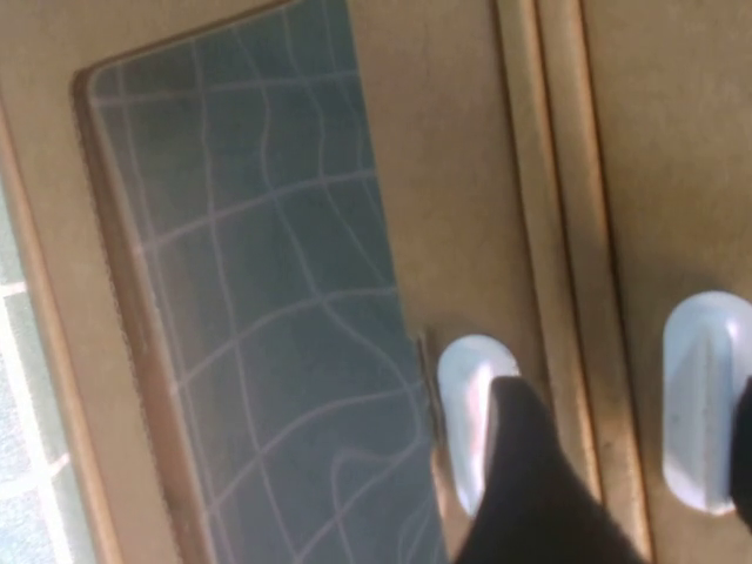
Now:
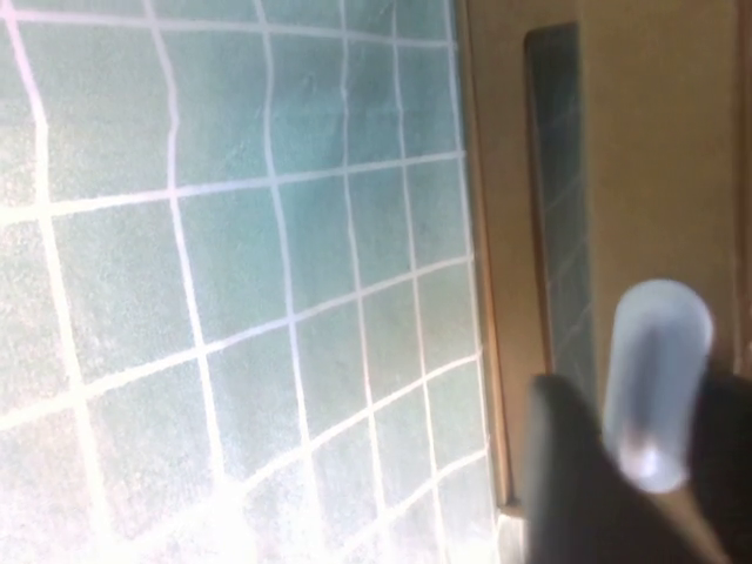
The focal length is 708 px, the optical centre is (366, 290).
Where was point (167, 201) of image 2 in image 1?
out of view
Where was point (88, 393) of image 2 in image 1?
out of view
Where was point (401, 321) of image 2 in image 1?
out of view
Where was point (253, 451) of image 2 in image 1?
out of view
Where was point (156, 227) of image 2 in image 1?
out of view
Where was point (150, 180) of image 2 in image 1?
out of view
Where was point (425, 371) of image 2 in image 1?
out of view
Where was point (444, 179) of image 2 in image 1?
out of view
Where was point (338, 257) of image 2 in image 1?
out of view
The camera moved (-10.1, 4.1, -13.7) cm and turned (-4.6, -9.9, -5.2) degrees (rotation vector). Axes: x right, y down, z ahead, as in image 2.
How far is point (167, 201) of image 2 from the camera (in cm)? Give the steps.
In image 1: out of view, so can't triangulate
Estimated depth ≈ 21.7 cm
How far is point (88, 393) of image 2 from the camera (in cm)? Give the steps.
In image 1: out of view, so can't triangulate
Estimated depth ≈ 19.8 cm
